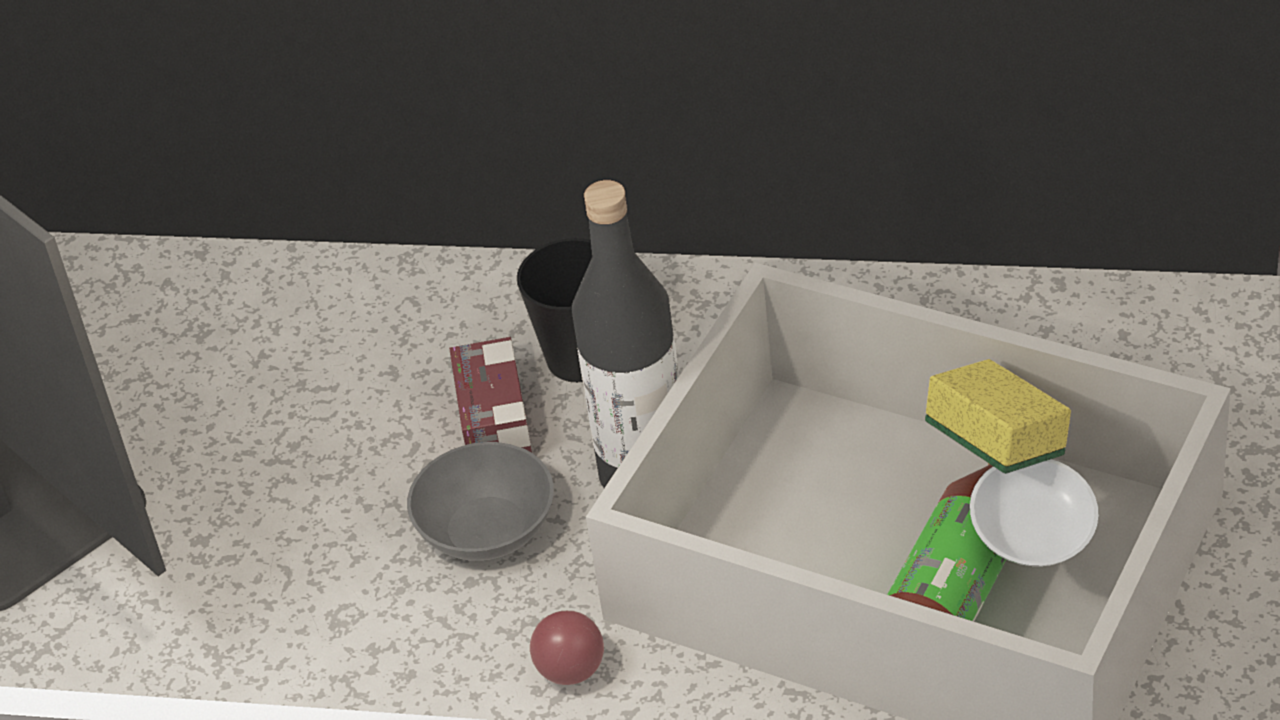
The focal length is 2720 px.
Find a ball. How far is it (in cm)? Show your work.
Location: (566, 647)
Opposite edges: (567, 610), (567, 684)
Span in pixels = 684 − 610 = 74 px
Physical span ≈ 5.6 cm
Distance from the camera = focal length × physical span / span in pixels = 2720 × 5.6 / 74 = 205.8 cm
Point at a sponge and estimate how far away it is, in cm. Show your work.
Location: (997, 416)
Opposite edges: (933, 376), (1060, 455)
Span in pixels = √((1060 − 933)² + (455 − 376)²) = 150 px
Physical span ≈ 11.4 cm
Distance from the camera = focal length × physical span / span in pixels = 2720 × 11.4 / 150 = 206.7 cm
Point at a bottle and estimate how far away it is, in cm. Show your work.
Location: (620, 333)
Opposite edges: (576, 339), (671, 324)
Span in pixels = √((671 − 576)² + (339 − 324)²) = 96 px
Physical span ≈ 7.4 cm
Distance from the camera = focal length × physical span / span in pixels = 2720 × 7.4 / 96 = 209.7 cm
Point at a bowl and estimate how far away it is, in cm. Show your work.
Location: (481, 500)
Opposite edges: (407, 501), (551, 501)
Span in pixels = 551 − 407 = 144 px
Physical span ≈ 11.6 cm
Distance from the camera = focal length × physical span / span in pixels = 2720 × 11.6 / 144 = 219.1 cm
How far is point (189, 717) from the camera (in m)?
1.63
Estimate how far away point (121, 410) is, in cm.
234.8
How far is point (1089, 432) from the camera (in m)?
2.16
